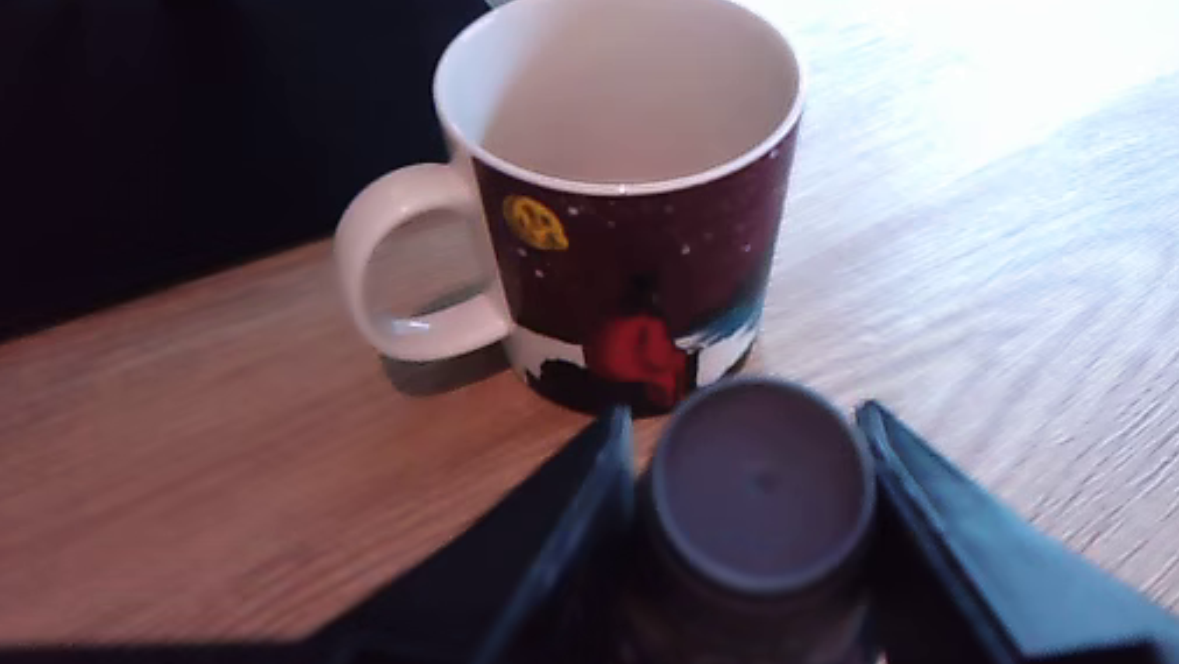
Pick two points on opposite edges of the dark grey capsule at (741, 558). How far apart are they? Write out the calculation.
True span: about 2.5 cm
Edge pixels: (633, 552), (868, 565)
Apparent span = sqrt((868 - 633)^2 + (565 - 552)^2) = 235 px
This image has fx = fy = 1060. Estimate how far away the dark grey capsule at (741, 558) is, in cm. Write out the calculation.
Depth = focal length * true span / apparent span = 1060 * 2.5 / 235 = 11.3 cm
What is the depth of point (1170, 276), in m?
0.300
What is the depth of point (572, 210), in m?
0.208
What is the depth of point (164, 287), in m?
0.288
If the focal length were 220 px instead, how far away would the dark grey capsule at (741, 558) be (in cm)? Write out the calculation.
Depth = focal length * true span / apparent span = 220 * 2.5 / 235 = 2.3 cm
